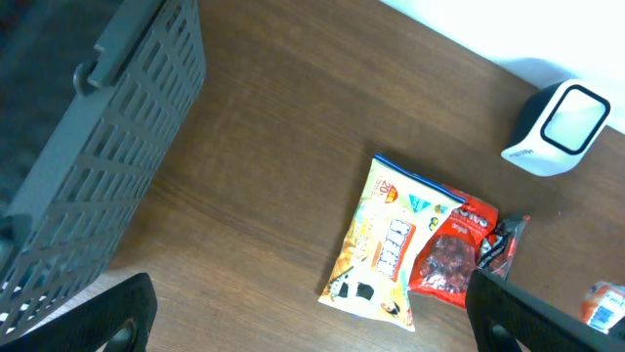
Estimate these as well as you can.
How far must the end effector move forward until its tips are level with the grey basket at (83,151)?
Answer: Approximately 12.9 cm.
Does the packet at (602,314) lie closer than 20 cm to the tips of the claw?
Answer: no
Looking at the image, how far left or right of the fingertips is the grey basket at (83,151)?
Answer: Maybe 15.7 cm left.
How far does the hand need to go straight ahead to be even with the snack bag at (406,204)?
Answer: Close to 30.2 cm.
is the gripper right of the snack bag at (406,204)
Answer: no
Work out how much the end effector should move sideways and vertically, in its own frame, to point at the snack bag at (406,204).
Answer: It's 12.7 cm right and 15.3 cm down.
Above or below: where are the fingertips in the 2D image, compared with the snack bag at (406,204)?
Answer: In the 2D image, the fingertips are below the snack bag at (406,204).
